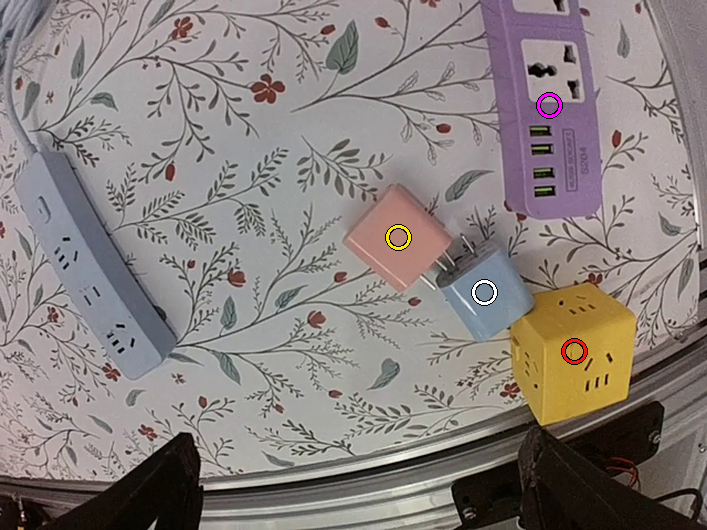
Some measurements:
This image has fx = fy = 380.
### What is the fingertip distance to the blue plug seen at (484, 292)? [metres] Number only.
0.128

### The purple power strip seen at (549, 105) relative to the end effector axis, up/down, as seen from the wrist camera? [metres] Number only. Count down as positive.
-0.091

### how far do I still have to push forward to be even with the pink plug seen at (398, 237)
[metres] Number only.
0.114

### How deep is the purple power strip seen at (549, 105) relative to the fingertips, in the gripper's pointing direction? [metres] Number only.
0.119

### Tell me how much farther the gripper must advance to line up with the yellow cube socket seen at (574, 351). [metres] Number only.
0.069

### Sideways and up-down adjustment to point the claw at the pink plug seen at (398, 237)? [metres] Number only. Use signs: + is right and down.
0.021, -0.020

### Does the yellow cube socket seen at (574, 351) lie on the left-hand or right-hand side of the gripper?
right

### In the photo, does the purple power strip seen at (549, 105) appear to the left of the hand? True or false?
False.

